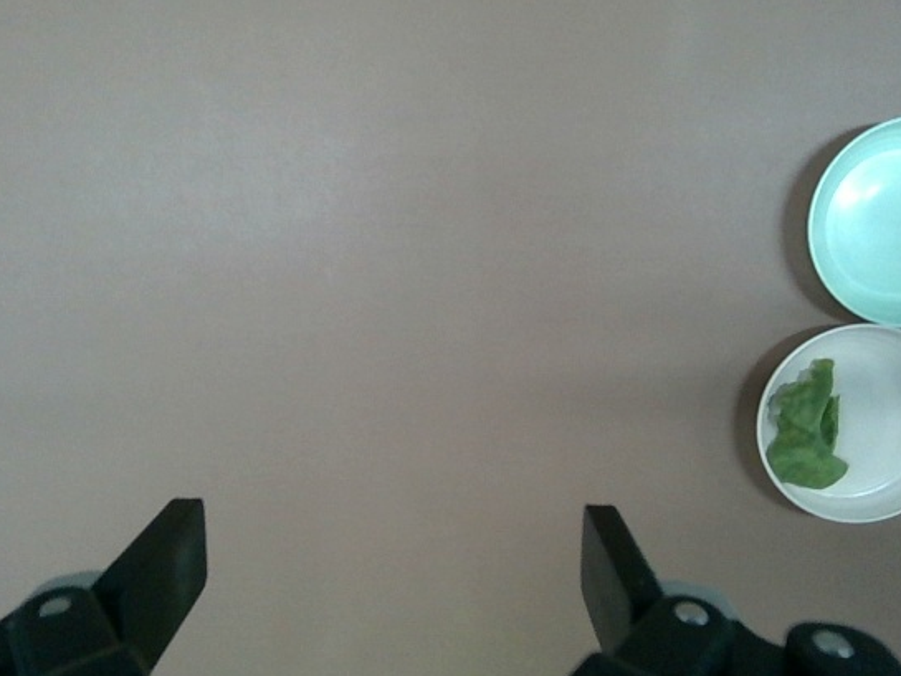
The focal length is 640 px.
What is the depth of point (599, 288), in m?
0.634
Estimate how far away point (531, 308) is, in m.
0.638
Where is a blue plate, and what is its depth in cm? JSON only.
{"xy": [883, 217], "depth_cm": 61.0}
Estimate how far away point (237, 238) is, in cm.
64.1
